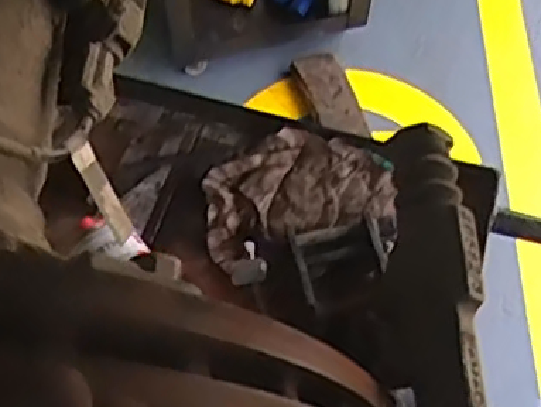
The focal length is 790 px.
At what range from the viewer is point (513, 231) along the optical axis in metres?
0.709

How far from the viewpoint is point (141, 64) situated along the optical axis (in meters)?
1.793

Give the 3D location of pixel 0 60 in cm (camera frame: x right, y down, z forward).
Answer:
(-10.1, -5.4, 29.8)

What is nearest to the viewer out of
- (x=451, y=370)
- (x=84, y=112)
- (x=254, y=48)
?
(x=451, y=370)

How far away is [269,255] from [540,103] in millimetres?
1310

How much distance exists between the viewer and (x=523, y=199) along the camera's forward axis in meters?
1.792

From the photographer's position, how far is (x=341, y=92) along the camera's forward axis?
171.2 centimetres

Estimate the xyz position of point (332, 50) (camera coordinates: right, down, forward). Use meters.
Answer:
(0.145, -0.356, 1.819)

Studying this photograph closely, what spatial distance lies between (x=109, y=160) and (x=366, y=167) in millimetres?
249

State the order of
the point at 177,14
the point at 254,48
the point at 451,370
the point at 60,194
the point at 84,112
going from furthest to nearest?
the point at 254,48 > the point at 177,14 > the point at 60,194 > the point at 84,112 > the point at 451,370

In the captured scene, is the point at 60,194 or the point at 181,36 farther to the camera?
the point at 181,36

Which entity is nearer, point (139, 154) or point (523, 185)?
point (139, 154)

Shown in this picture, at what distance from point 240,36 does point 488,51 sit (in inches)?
22.94

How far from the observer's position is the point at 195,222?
719 millimetres

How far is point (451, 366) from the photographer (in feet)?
0.730

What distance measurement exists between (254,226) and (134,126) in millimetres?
161

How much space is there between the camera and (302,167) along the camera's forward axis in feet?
2.424

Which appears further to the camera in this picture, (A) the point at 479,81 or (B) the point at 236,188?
(A) the point at 479,81

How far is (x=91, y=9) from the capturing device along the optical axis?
341 millimetres

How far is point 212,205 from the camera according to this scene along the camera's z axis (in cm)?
72.2

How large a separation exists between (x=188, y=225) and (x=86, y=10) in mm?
388

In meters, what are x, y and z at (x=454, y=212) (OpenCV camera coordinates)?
(0.057, 0.003, 0.242)

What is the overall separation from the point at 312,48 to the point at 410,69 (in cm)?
23.6
